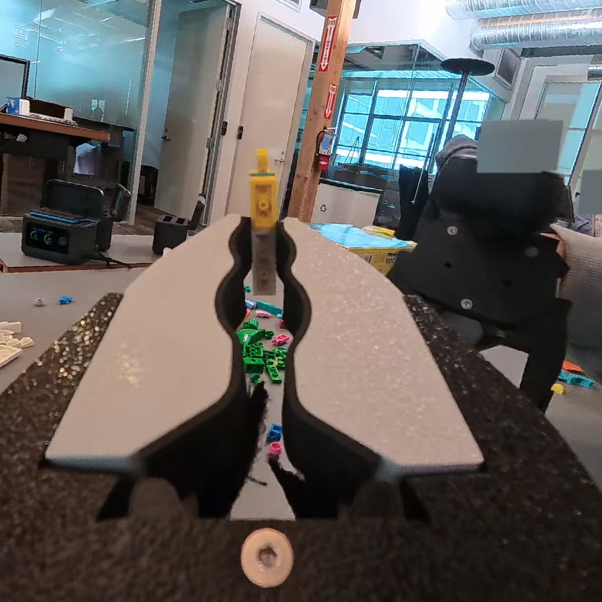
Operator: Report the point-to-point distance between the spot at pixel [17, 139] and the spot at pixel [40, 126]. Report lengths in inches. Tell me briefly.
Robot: Estimated: 4.0 inches.
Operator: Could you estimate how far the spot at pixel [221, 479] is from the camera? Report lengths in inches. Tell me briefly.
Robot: Depth: 9.0 inches.
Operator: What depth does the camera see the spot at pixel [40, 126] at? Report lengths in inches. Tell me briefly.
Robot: Roughly 55.4 inches.
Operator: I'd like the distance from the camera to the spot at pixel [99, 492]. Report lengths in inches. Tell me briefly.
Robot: The depth is 2.4 inches.
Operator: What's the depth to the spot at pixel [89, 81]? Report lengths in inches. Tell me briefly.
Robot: It's roughly 136.6 inches from the lens.
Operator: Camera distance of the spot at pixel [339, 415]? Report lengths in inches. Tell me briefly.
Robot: About 2.9 inches from the camera.
